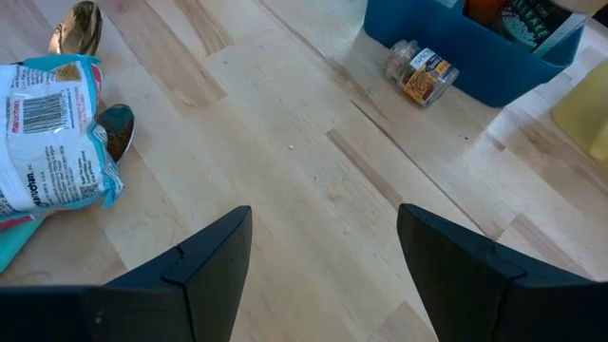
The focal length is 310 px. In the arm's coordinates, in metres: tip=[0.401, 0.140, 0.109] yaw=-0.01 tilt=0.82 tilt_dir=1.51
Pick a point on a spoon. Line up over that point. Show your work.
Spoon: at (77, 33)
Spot straight below the gripper: (309, 271)
Gap right in the picture ≈ -0.194 m
Gap up in the picture ≈ 0.180 m
Picture right, in the arm's axes = (cos(yaw), sin(yaw)) = (cos(-0.01), sin(-0.01)) = (1.000, -0.010)
Picture up, in the arm's axes = (-sin(yaw), cos(yaw)) = (0.010, 1.000)
Move = gap right × picture right + gap up × picture up = -0.194 × (1.000, -0.010) + 0.180 × (0.010, 1.000) = (-0.192, 0.182) m
Goal = tip + move = (0.401, 0.140) + (-0.192, 0.182) = (0.209, 0.322) m
Length of the move = √((-0.192)² + 0.182²) = 0.265 m
Lined up already (within 0.02 m)? 0.265 ≥ 0.02, so no
